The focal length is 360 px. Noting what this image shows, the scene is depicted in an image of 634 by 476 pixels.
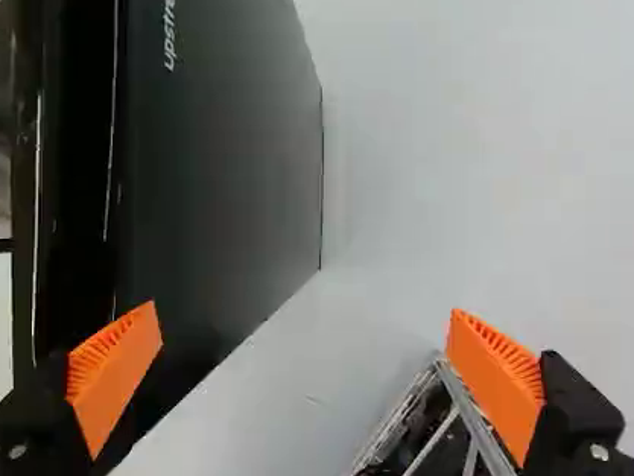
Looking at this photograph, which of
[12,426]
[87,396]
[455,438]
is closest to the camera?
[12,426]

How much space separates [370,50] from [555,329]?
0.818 metres

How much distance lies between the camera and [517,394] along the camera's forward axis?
12.6 cm

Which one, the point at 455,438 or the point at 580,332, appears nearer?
the point at 455,438

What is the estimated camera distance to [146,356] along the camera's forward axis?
0.164 metres

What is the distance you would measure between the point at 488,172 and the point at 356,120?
34.7 centimetres

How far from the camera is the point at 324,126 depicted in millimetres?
946

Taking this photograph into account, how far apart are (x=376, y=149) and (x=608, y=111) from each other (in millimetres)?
542

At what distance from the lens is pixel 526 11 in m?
0.883

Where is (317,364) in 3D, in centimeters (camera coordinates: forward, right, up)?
(93.2, 0.1, -32.4)

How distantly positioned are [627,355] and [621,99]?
59.5 centimetres

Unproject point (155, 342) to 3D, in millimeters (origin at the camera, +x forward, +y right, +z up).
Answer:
(173, -77, -51)

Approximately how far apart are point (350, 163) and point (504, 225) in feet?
1.316

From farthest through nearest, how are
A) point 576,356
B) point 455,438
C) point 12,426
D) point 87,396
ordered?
point 576,356 > point 455,438 > point 87,396 > point 12,426

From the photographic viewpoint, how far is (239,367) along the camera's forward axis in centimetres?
95.5

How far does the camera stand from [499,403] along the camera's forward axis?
5.40 inches

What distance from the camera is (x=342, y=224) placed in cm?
93.3

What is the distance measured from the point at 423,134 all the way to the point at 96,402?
3.008ft

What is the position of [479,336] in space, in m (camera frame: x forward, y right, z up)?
(0.156, 0.069, -0.042)

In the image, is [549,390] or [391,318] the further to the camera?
[391,318]

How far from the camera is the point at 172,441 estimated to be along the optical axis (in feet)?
3.211

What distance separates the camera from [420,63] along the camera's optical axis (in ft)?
3.006

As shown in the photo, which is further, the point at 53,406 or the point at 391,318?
the point at 391,318
